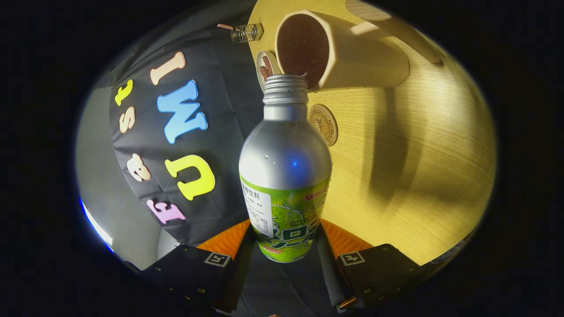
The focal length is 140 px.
Comparing how far the bottle at x=284, y=176 and the desk at x=410, y=176 are from the camera, the nearer is the bottle.
The Euclidean distance from the bottle at x=284, y=176 to the round coaster at x=324, y=124 measures 229 mm.
The range from the camera to the round coaster at x=324, y=124 is 268 mm.
Measured from the camera, the spot at pixel x=228, y=241 is 92 mm away.
In this image, the depth of the spot at pixel x=331, y=139 is roughly 270 mm.
From the spot at pixel x=331, y=139 to the desk at x=410, y=176 it is 171 mm.
The spot at pixel x=366, y=221 sits deeper in the scene than the spot at pixel x=388, y=129, by 117 mm.
The direct distance between the spot at pixel x=359, y=220 and the spot at pixel x=223, y=251 works out to 308 mm.
